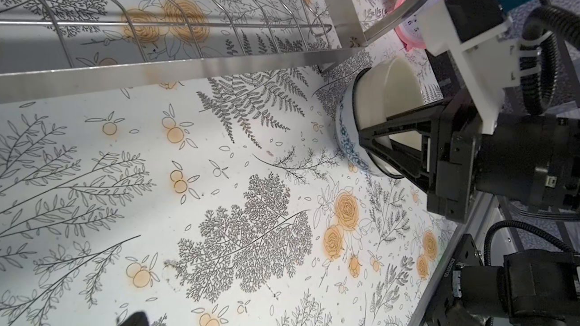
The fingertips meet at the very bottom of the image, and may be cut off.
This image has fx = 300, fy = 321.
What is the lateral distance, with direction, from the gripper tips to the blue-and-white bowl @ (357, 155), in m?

Right by 0.064 m.

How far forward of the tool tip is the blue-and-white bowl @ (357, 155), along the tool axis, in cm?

~20.8 cm.

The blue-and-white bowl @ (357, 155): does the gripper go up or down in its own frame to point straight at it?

Down.

